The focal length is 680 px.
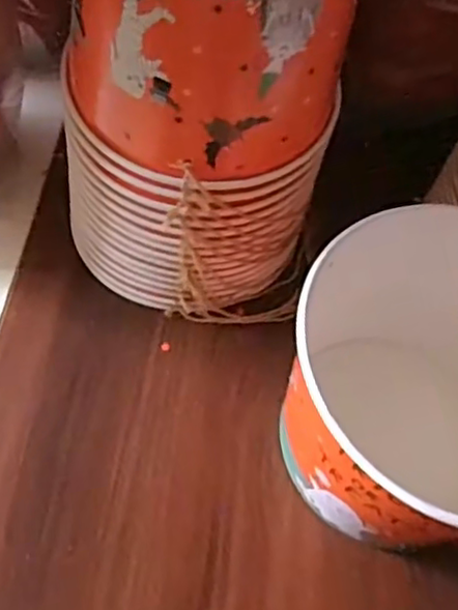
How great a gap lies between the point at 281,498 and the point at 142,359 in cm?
12.2

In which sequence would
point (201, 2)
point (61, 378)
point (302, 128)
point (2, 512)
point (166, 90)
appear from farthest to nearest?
point (61, 378) > point (2, 512) > point (302, 128) > point (166, 90) > point (201, 2)

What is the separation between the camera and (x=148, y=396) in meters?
0.439

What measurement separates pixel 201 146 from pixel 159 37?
60 millimetres

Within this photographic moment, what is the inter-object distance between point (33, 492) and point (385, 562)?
0.207m

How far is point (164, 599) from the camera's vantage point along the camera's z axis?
384 millimetres

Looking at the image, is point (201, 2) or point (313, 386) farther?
point (313, 386)

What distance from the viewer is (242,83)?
0.987 ft

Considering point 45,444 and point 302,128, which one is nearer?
point 302,128

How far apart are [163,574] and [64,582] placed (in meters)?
0.054

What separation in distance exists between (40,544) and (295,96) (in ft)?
0.917

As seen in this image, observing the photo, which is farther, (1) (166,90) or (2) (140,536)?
(2) (140,536)

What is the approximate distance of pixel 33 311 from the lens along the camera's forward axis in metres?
0.456

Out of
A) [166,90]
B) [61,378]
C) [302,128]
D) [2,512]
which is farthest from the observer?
[61,378]

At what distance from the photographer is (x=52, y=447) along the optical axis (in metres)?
0.413

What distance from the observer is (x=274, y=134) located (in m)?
0.336

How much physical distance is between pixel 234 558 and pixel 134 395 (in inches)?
4.46

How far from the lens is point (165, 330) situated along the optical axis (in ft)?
1.514

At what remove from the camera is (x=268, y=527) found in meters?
0.410

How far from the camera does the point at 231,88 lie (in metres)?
0.303

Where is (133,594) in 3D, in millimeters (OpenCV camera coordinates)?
(-53, 157, 382)

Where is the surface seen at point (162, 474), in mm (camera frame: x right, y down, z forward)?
(-41, 101, 416)

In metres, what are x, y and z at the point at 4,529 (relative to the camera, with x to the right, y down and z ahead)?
(-0.127, 0.126, 0.389)
